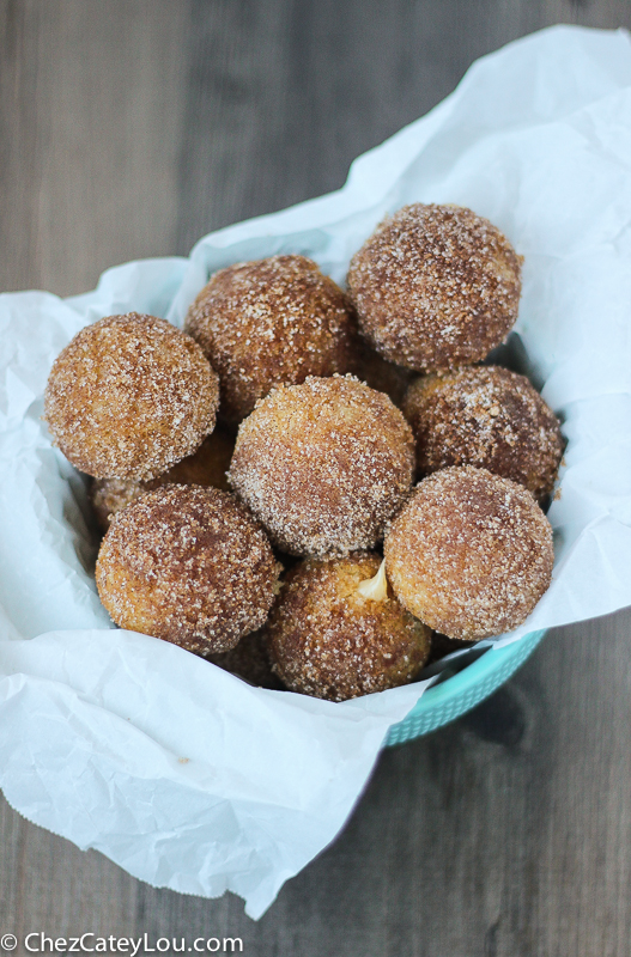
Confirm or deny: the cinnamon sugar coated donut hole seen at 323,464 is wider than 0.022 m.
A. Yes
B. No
A.
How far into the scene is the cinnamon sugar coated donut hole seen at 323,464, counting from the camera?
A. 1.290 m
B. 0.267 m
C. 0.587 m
B.
